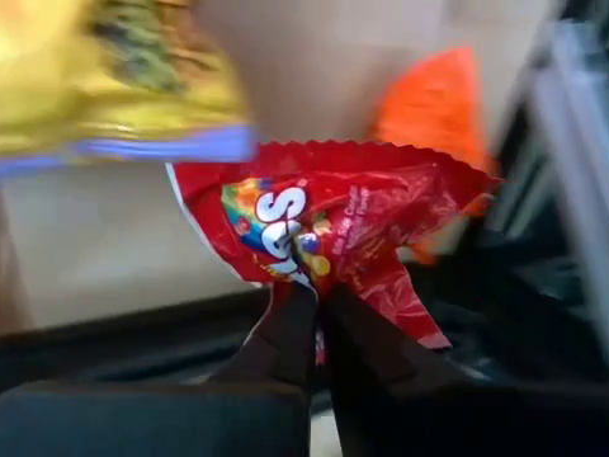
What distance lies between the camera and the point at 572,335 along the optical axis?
163 millimetres

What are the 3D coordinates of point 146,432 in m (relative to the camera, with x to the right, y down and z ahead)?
(-0.014, 0.018, 0.035)

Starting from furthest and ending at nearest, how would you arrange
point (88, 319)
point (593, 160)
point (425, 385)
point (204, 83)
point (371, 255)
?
point (593, 160) > point (88, 319) > point (371, 255) > point (204, 83) > point (425, 385)

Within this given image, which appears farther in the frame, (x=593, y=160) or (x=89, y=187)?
(x=593, y=160)

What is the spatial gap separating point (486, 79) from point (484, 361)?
11.6cm

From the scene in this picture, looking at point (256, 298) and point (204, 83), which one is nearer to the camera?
point (204, 83)

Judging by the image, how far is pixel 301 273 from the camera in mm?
100

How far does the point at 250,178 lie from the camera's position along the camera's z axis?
9.8 cm

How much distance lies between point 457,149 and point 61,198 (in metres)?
0.116

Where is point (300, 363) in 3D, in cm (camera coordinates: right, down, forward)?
(-0.1, 2.1, 6.5)

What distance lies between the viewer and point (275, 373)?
0.200 ft

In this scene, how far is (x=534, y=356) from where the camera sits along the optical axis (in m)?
0.161

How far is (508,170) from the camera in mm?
188

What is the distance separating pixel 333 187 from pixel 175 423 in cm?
7.1

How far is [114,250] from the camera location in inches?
4.94

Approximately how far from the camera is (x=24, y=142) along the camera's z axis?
0.234 ft

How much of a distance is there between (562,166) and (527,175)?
19 millimetres

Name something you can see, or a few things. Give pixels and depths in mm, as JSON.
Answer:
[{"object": "red candy packet", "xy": [320, 229], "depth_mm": 99}, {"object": "wrapper", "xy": [308, 282], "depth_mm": 100}]
